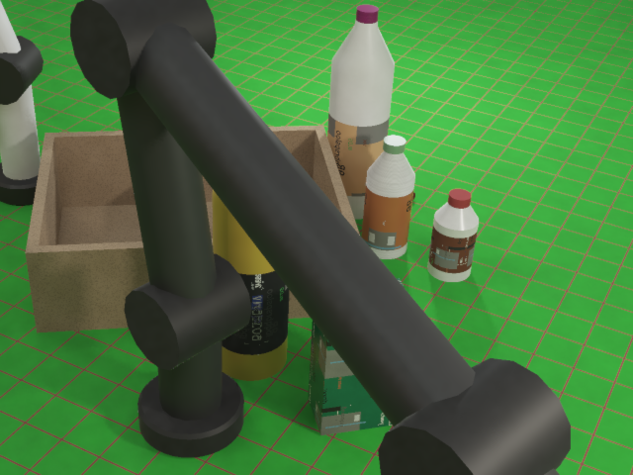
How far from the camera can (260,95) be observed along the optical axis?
1.799 m

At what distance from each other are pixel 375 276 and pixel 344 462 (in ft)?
1.378

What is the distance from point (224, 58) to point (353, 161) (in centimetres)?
61.7

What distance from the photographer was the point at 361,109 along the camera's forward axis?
1.363 meters

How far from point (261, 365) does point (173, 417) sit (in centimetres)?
13.8

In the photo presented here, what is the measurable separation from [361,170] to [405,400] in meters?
0.793

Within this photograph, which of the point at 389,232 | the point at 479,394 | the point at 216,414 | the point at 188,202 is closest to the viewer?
the point at 479,394

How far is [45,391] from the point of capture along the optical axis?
3.701ft

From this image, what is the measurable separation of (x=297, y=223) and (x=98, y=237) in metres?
0.726

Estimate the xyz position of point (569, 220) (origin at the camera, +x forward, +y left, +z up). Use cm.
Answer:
(149.1, -38.4, 2.6)

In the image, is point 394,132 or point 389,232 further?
point 394,132

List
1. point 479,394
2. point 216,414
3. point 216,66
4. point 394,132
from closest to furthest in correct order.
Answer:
point 479,394, point 216,66, point 216,414, point 394,132

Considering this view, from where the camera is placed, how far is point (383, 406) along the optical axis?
67.2 centimetres

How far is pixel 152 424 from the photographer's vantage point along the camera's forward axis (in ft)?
3.428

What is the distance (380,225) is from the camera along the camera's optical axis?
1351 mm

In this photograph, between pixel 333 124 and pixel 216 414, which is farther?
pixel 333 124

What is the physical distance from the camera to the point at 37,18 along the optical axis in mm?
2054

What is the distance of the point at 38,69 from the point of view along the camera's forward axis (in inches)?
54.81

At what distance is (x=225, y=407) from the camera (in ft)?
3.513

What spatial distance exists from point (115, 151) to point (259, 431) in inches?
20.37

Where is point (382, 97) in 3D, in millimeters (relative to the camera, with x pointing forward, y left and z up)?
(1364, -91, 195)

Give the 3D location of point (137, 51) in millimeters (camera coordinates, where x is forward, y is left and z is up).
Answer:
(830, 151, 157)

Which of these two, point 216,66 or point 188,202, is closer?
point 216,66
